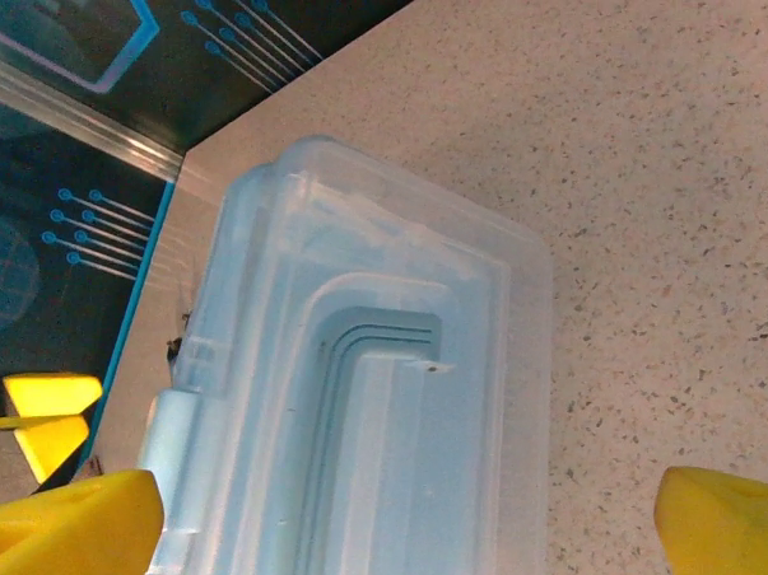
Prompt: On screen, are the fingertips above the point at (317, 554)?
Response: yes

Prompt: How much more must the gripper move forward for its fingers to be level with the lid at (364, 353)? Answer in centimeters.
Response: 9.1 centimeters

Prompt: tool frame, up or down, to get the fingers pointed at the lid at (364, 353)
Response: down

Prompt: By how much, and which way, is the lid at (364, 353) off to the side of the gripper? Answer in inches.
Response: left by 0.6 inches

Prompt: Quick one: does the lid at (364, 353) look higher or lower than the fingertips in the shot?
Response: higher

